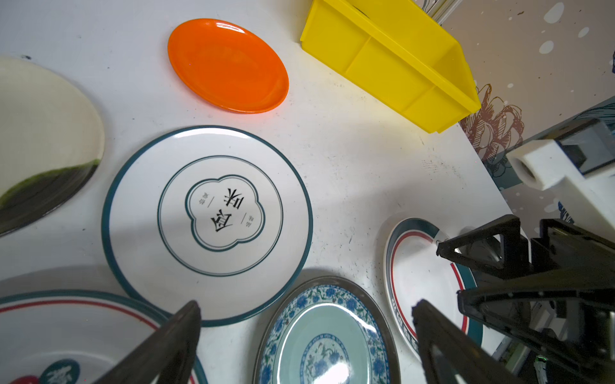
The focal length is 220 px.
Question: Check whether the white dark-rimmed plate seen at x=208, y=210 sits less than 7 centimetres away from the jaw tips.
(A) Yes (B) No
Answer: (B)

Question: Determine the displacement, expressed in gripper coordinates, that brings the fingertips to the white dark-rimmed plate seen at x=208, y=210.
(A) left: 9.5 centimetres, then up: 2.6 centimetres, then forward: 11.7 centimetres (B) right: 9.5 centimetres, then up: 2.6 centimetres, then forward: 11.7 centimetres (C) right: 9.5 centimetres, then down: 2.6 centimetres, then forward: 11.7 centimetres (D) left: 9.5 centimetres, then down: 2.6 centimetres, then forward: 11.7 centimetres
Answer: (D)

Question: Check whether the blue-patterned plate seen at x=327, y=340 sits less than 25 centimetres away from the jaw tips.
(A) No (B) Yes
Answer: (B)

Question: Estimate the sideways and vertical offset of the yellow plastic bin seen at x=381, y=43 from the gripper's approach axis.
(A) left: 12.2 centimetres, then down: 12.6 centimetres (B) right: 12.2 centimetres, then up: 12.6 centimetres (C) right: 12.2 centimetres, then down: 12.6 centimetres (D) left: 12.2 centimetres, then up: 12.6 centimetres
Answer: (B)

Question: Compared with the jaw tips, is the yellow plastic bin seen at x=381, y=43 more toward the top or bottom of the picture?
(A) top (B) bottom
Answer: (A)

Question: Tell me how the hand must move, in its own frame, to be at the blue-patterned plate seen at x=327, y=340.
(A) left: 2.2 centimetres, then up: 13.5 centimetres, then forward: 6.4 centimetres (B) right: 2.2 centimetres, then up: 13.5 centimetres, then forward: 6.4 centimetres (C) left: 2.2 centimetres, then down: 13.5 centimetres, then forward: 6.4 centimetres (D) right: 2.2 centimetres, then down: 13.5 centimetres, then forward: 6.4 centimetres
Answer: (D)

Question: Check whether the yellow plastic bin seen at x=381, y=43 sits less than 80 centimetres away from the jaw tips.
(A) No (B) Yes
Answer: (B)

